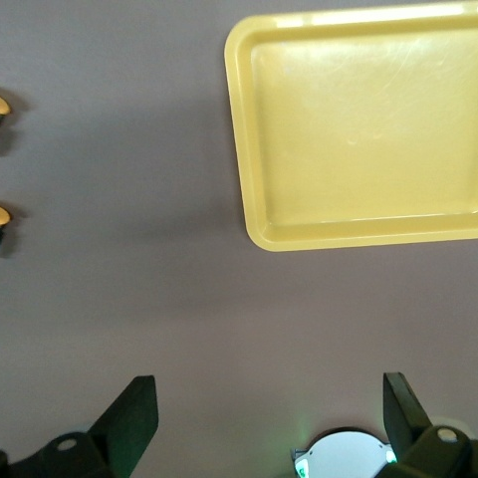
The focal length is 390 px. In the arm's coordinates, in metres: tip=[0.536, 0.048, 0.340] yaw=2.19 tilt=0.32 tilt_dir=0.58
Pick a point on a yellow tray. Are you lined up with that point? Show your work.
Yellow tray: pixel (380, 119)
Spot straight below the gripper: (286, 173)
Gap right in the image ≈ 0.110 m
Gap up in the image ≈ 0.064 m
Image right, in the arm's axes = (cos(yaw), sin(yaw)) = (cos(2.19), sin(2.19)) = (-0.580, 0.814)
Image up, in the arm's axes = (-sin(yaw), cos(yaw)) = (-0.814, -0.580)
Move = gap right * image right + gap up * image up = 0.110 * (-0.580, 0.814) + 0.064 * (-0.814, -0.580) = (-0.116, 0.052) m
New position = tip + move = (0.536, 0.048) + (-0.116, 0.052) = (0.420, 0.100) m
Length of the move = sqrt((-0.116)^2 + 0.052^2) = 0.127 m
Lined up (within 0.02 m)? 0.127 >= 0.02, so no
